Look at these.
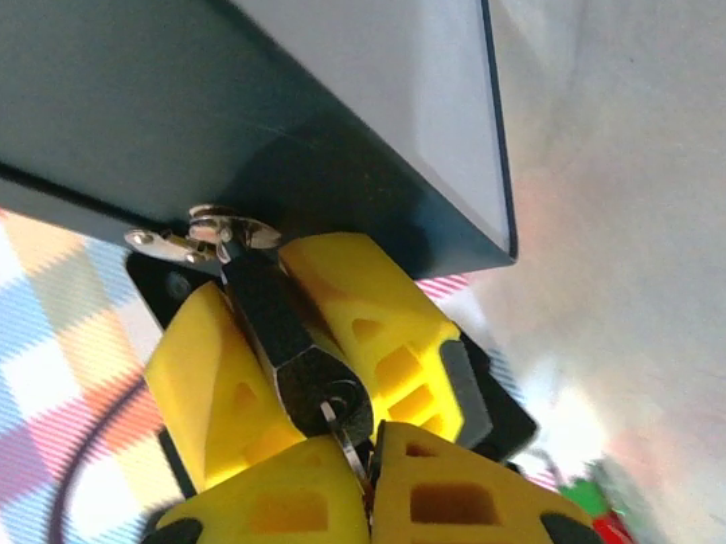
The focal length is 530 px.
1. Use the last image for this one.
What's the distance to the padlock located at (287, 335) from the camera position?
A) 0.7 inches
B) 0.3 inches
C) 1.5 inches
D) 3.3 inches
D)
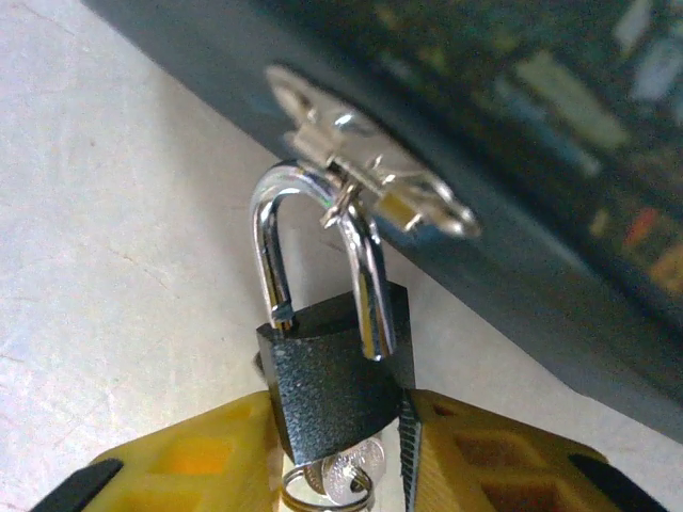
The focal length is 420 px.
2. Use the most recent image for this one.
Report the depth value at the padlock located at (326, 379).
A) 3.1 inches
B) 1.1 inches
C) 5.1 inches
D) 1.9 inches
A)
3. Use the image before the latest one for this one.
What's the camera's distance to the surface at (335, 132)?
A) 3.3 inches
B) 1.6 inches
A)
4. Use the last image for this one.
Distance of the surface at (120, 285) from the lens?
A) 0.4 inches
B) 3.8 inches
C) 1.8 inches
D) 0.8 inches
B)
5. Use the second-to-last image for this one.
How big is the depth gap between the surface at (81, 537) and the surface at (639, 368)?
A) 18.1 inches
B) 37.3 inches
A)
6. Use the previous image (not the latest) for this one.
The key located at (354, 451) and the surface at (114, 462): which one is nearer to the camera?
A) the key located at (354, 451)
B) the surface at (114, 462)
A)
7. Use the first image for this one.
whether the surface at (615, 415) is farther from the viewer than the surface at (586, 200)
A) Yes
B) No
A)
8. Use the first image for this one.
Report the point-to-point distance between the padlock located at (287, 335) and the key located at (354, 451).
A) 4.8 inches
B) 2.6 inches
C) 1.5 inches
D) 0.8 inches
D)
